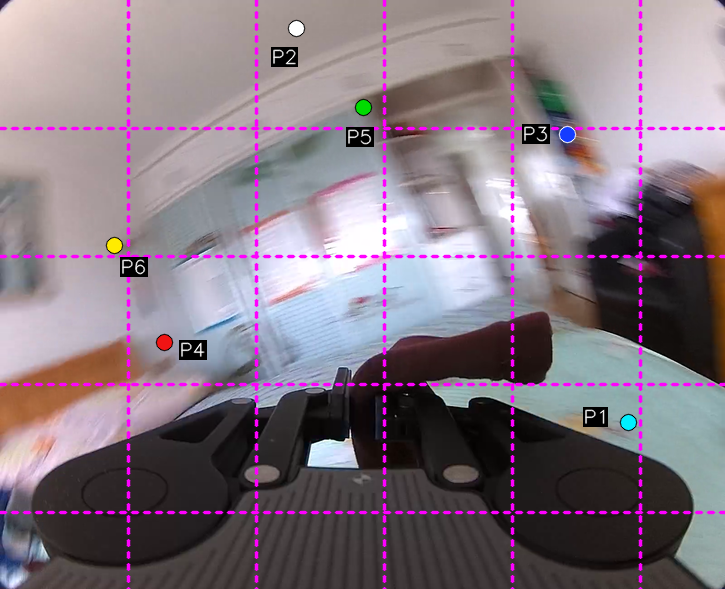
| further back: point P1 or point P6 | point P6 |
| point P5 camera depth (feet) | 7.4 |
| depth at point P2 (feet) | 5.7 |
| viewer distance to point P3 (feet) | 6.2 |
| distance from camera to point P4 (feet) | 7.6 |
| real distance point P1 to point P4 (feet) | 9.1 |
